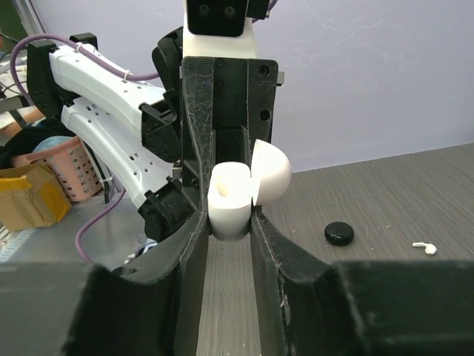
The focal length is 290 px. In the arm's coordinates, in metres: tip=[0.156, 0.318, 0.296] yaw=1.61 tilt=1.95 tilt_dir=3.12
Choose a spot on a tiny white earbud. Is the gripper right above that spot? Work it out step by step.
Tiny white earbud: at (430, 248)
Where the gripper would land: (228, 216)
Offset right in the image ~ 0.269 m
Offset up in the image ~ 0.220 m, ignoring height (the point only appears below the landing spot because of the viewpoint)
Image right, in the arm's axes = (cos(yaw), sin(yaw)) = (cos(1.61), sin(1.61)) = (-0.039, 0.999)
Image up, in the arm's axes = (-sin(yaw), cos(yaw)) = (-0.999, -0.039)
Move = offset right * image right + offset up * image up = 0.269 * (-0.039, 0.999) + 0.220 * (-0.999, -0.039) = (-0.230, 0.260) m
Goal = tip + move = (0.156, 0.318) + (-0.230, 0.260) = (-0.074, 0.578) m
Length of the move = sqrt((-0.230)**2 + 0.260**2) = 0.347 m
Lined up (within 0.02 m)? 0.347 >= 0.02, so no
